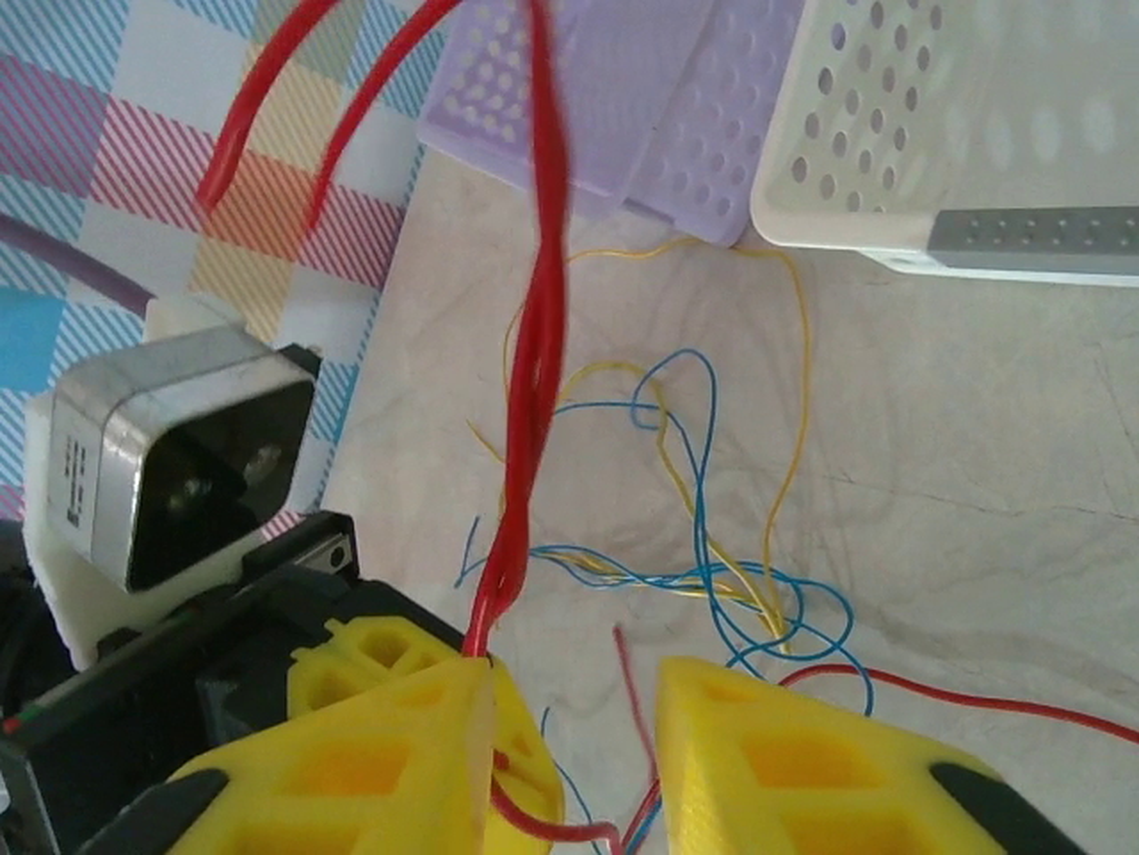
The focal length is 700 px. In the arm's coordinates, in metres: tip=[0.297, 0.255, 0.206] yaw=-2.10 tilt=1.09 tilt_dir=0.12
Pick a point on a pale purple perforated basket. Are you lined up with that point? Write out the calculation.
Pale purple perforated basket: pixel (670, 81)
Where the gripper would land if it went straight down: (1052, 671)
Error right in the picture ~ -0.062 m
Error up in the picture ~ 0.220 m
Picture right, in the arm's axes = (cos(yaw), sin(yaw)) = (cos(-2.10), sin(-2.10)) = (-0.505, -0.863)
Picture up, in the arm's axes = (-sin(yaw), cos(yaw)) = (0.863, -0.505)
Move = error right * picture right + error up * picture up = -0.062 * (-0.505, -0.863) + 0.220 * (0.863, -0.505) = (0.221, -0.058) m
New position = tip + move = (0.297, 0.255) + (0.221, -0.058) = (0.518, 0.197) m
Length of the move = sqrt(0.221**2 + (-0.058)**2) = 0.228 m
Lined up (within 0.02 m)? 0.228 >= 0.02, so no
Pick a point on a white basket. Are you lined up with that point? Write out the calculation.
White basket: pixel (922, 107)
Where the gripper would land if it went straight down: (1052, 671)
Error right in the picture ~ 0.003 m
Error up in the picture ~ 0.201 m
Picture right, in the arm's axes = (cos(yaw), sin(yaw)) = (cos(-2.10), sin(-2.10)) = (-0.505, -0.863)
Picture up, in the arm's axes = (-sin(yaw), cos(yaw)) = (0.863, -0.505)
Move = error right * picture right + error up * picture up = 0.003 * (-0.505, -0.863) + 0.201 * (0.863, -0.505) = (0.172, -0.104) m
New position = tip + move = (0.297, 0.255) + (0.172, -0.104) = (0.469, 0.151) m
Length of the move = sqrt(0.172**2 + (-0.104)**2) = 0.201 m
Lined up (within 0.02 m)? 0.201 >= 0.02, so no
